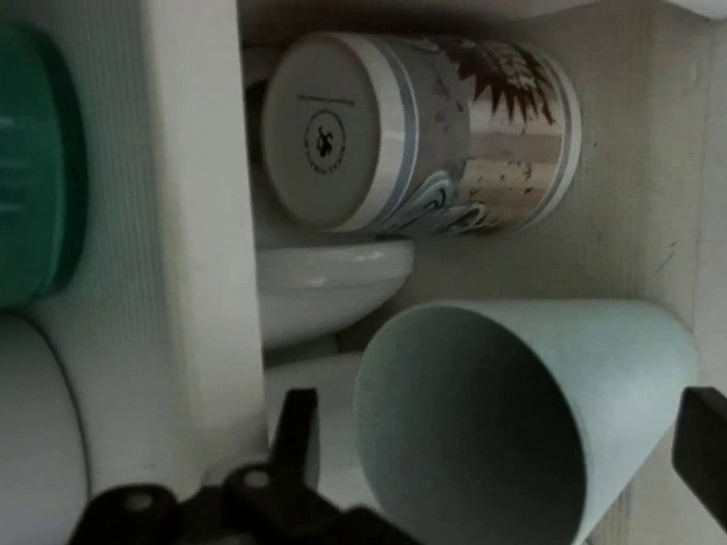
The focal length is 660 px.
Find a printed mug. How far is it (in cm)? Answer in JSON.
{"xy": [422, 137], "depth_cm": 23.1}
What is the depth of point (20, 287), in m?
0.15
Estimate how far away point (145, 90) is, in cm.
12.4
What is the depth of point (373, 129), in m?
0.22
